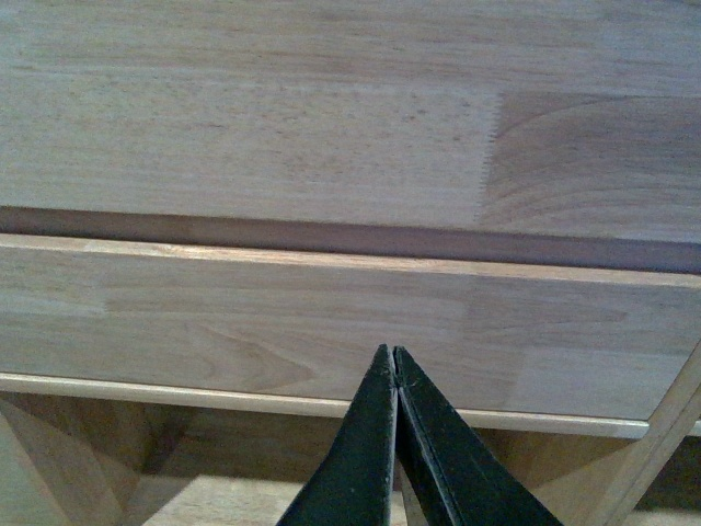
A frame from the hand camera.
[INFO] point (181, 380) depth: 35.7cm
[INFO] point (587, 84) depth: 21.1cm
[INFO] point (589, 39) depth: 20.1cm
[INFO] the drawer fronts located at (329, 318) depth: 30.7cm
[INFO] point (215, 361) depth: 34.0cm
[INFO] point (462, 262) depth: 28.4cm
